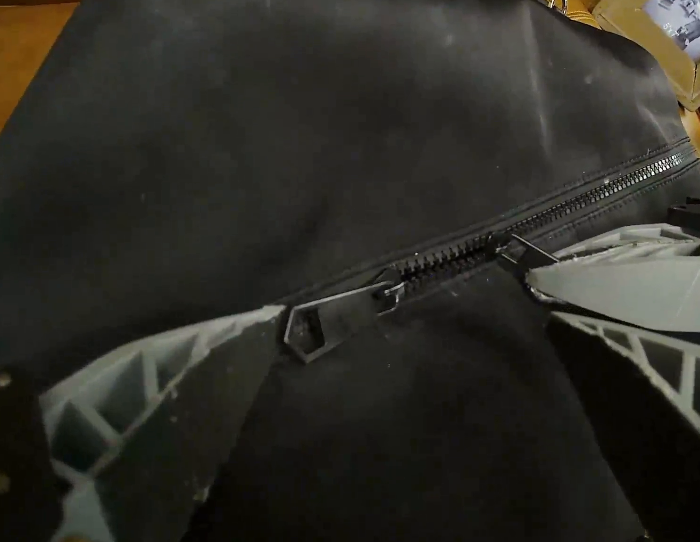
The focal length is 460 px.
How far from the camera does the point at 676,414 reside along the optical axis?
0.069 meters

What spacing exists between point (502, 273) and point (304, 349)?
0.243ft

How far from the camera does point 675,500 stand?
6.9 cm

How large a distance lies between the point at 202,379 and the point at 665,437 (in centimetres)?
8.7

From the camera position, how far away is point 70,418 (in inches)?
2.83

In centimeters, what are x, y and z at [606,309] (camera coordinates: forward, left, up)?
(13.8, -8.1, -1.4)

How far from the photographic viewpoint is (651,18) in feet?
2.049

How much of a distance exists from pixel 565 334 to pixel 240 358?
0.078 meters

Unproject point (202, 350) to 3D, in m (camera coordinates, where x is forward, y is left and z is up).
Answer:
(0.098, 0.030, -0.016)

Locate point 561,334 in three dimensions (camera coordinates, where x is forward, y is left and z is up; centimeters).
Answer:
(11.1, -5.2, -1.7)

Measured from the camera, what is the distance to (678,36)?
2.099 feet

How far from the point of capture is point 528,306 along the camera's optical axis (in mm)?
157

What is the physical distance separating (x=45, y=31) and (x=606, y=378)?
461 millimetres

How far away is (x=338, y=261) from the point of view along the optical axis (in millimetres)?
140

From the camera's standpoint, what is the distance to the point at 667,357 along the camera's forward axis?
7.9cm

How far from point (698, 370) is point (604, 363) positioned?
2.1 centimetres

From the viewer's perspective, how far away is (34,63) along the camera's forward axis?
0.334m
